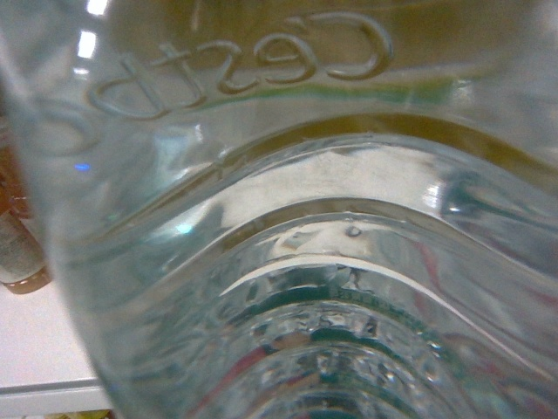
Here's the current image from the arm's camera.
[INFO] closest between the point at (13, 287) and the point at (23, 374): the point at (23, 374)
[INFO] the point at (40, 284) to the point at (3, 275) dist: 1.6 inches
[INFO] the point at (37, 314) depth from viewpoint: 15.7 inches
[INFO] the point at (13, 287) → the point at (23, 374) length: 4.6 inches
